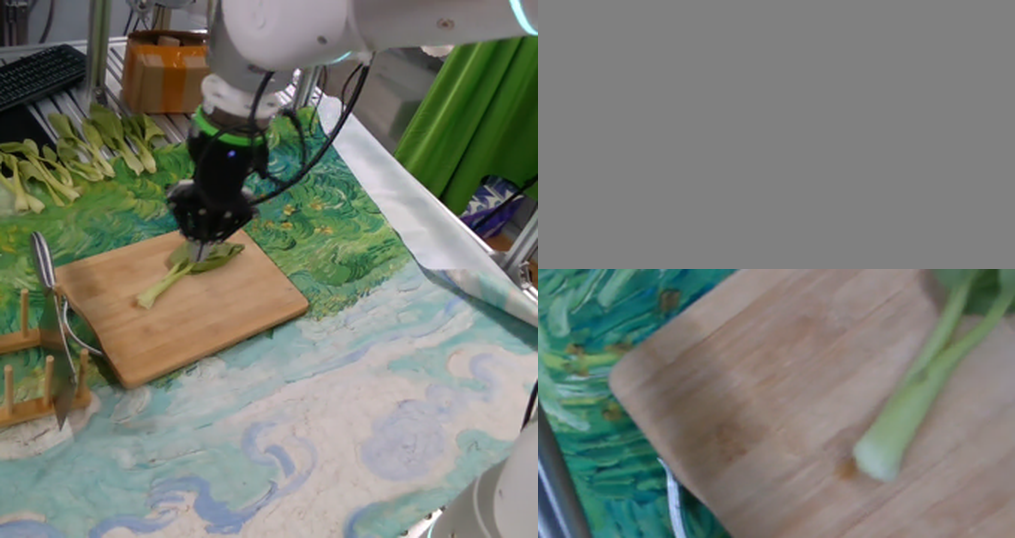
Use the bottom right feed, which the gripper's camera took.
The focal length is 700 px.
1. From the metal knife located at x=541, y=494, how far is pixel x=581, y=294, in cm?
13.2 centimetres
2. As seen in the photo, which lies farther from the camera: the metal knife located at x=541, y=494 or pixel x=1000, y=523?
pixel x=1000, y=523
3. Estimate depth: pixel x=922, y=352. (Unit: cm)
34.9 centimetres
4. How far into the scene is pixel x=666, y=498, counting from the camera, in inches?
15.3 inches
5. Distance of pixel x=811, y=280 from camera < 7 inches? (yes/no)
no
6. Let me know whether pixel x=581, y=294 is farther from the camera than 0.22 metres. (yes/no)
yes
